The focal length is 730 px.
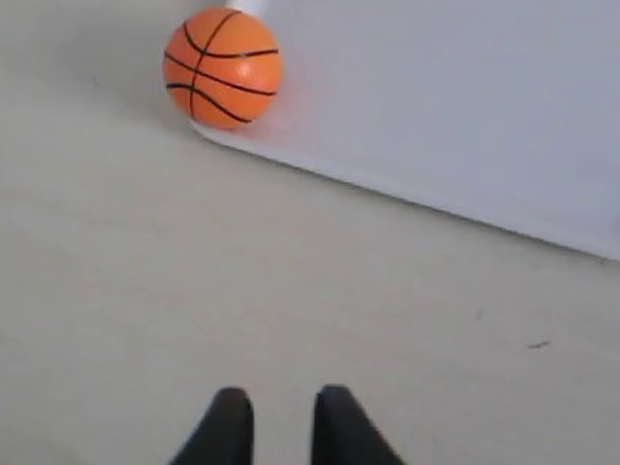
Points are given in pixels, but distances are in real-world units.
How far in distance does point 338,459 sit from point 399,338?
0.243 metres

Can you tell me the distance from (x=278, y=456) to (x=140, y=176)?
6.69 inches

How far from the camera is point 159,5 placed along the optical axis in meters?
0.439

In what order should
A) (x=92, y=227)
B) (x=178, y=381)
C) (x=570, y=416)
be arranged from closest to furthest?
1. (x=570, y=416)
2. (x=178, y=381)
3. (x=92, y=227)

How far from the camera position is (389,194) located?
355 millimetres

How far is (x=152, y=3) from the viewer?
1.445ft

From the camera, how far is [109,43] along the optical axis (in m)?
0.439

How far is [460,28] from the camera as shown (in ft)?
1.244

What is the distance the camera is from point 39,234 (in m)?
0.405

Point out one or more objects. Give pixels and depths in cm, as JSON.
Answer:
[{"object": "orange ball", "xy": [223, 67], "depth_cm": 34.2}]

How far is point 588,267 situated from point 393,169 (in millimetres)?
100

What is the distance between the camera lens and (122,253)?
1.269ft

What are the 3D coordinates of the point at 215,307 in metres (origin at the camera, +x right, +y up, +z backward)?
(-0.047, -0.037, -0.362)

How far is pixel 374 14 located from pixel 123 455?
26.1cm

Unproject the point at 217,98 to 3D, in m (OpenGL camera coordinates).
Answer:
(-0.044, 0.064, -0.349)

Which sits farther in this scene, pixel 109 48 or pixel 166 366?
pixel 109 48

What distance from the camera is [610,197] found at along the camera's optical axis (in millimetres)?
330

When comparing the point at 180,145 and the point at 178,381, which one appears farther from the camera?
the point at 180,145
